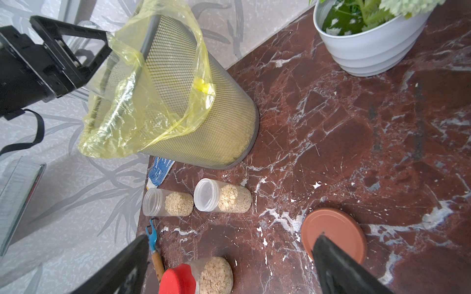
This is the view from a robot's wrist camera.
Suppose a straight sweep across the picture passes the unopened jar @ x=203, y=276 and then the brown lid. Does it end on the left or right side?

right

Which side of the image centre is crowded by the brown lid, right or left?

right

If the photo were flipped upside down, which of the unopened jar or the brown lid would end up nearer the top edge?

the unopened jar

